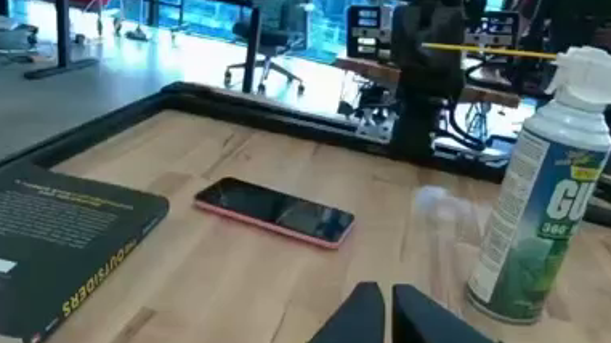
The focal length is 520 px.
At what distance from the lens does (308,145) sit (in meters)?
0.677

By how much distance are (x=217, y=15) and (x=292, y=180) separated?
4080 millimetres

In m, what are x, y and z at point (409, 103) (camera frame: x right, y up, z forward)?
(0.145, 0.093, 0.720)

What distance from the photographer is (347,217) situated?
0.495m

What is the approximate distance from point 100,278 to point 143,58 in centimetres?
398.0

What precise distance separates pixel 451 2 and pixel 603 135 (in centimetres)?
25.2

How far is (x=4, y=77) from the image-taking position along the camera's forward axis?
3.239m

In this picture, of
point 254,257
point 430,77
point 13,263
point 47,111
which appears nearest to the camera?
point 13,263

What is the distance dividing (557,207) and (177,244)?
0.960 feet

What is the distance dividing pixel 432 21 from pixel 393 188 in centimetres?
18.2

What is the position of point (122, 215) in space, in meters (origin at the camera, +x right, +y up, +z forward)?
(-0.146, -0.036, 0.426)

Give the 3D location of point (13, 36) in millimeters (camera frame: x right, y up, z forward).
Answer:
(-2024, 931, 3853)

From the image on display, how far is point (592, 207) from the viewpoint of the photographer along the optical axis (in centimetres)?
62.3

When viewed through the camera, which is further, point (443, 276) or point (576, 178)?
point (443, 276)

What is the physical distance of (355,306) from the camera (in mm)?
89

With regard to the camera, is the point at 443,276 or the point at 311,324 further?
the point at 443,276

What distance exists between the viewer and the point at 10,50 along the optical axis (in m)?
3.730

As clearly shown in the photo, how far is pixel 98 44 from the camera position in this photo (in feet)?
13.848

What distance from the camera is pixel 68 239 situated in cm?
38.3

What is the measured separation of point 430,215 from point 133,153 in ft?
1.061

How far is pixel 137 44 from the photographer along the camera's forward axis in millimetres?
4452

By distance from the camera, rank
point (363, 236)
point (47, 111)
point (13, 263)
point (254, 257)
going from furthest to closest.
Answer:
point (47, 111)
point (363, 236)
point (254, 257)
point (13, 263)

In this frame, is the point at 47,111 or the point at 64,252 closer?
the point at 64,252
